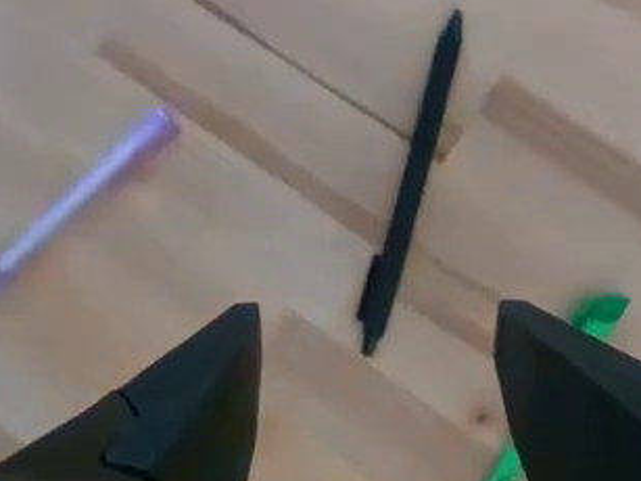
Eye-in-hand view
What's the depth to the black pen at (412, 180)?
Roughly 0.280 m.
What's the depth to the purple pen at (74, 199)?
Roughly 0.307 m.
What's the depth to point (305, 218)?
Roughly 0.292 m.
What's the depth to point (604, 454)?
Roughly 0.075 m.
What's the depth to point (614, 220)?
Roughly 0.268 m.
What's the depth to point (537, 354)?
Roughly 0.090 m.
